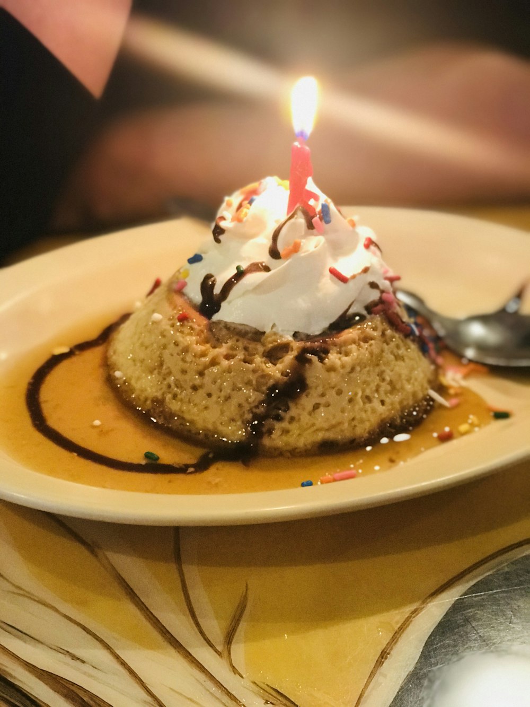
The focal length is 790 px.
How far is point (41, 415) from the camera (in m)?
0.222
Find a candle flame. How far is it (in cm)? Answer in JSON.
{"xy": [304, 105], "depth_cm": 21.2}
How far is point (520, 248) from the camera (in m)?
0.280
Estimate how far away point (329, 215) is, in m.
0.220
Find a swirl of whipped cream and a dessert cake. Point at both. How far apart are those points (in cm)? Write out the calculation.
Swirl of whipped cream: at (288, 263), depth ~ 21.0 cm
Dessert cake: at (277, 335), depth ~ 21.1 cm
Difference in the image plane ~ 1.9 cm
Depth difference = 21.1 - 21.0 = 0.1 cm
Total distance = sqrt(difference in the image plane**2 + depth difference**2) = sqrt(1.9**2 + 0.1**2) = 1.9 cm
